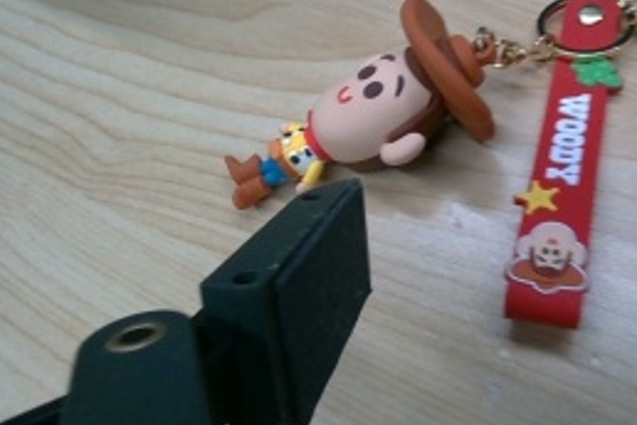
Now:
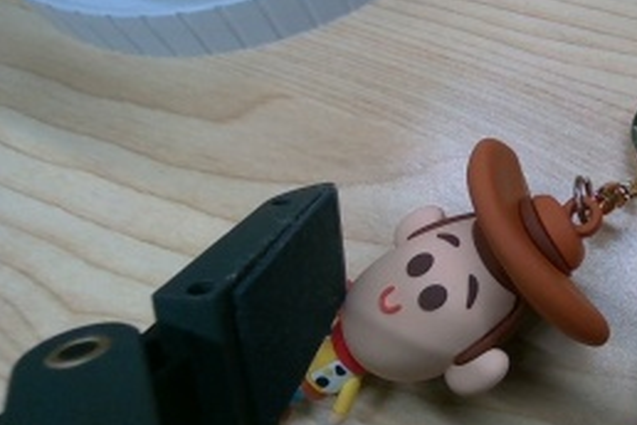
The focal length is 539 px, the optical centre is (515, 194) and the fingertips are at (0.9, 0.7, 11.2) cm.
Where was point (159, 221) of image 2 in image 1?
[184, 82]
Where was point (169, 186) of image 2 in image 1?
[192, 61]
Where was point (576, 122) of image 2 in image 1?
[500, 21]
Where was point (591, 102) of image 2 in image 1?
[513, 9]
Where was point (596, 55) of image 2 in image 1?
out of view
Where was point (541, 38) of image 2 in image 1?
out of view
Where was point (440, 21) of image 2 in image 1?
out of view
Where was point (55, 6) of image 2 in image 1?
out of view
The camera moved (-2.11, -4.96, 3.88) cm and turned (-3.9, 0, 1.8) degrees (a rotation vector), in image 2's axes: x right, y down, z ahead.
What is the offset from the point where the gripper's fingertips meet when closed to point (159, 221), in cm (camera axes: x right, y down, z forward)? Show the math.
Match in image 1: (184, 82)
Lens distortion: small
Without the rotation = (184, 82) rotated by (3.9, 0, -1.8) degrees = (175, 54)
Disparity in y = 54 − 221 = -167 px
Pixels from centre = 54 − 194 = -140 px
Depth = (focal length × move down − pixels from centre × move ahead) ÷ disparity = (539 × (-4.96) − (-140) × 3.88) ÷ (-167) = (-2673.44 − (-543.2)) ÷ (-167) = -2130.24 ÷ (-167) = 12.8 cm
Right of the camera = (x − centre x) × depth ÷ focal length = (159 − 515) × 12.8 ÷ 539 = -8.5 cm
Down from the camera = (y − centre y) × depth ÷ focal length = (221 − 194) × 12.8 ÷ 539 = 0.6 cm
From the fingertips = (right, down, depth) − fingertips = (-8.5, 0.6, 12.8) − (0.9, 0.7, 11.2) = (-9.4, -0.1, 1.6) cm
If I closed now, would that point be between the fingertips? no
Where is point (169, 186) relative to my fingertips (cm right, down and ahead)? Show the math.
Match in image 1: (192, 61)
Lens distortion: small
Without the rotation = (192, 61) rotated by (3.9, 0, -1.8) degrees = (181, 32)
Disparity in y = 32 − 186 = -154 px
Pixels from centre = 32 − 194 = -162 px
Depth = (focal length × move down − pixels from centre × move ahead) ÷ disparity = (539 × (-4.96) − (-162) × 3.88) ÷ (-154) = (-2673.44 − (-628.56)) ÷ (-154) = -2044.88 ÷ (-154) = 13.3 cm
Right of the camera = (x − centre x) × depth ÷ focal length = (169 − 515) × 13.3 ÷ 539 = -8.5 cm
Down from the camera = (y − centre y) × depth ÷ focal length = (186 − 194) × 13.3 ÷ 539 = -0.2 cm
From the fingertips = (right, down, depth) − fingertips = (-8.5, -0.2, 13.3) − (0.9, 0.7, 11.2) = (-9.4, -0.9, 2.1) cm
If I closed now, would that point be between the fingertips? no
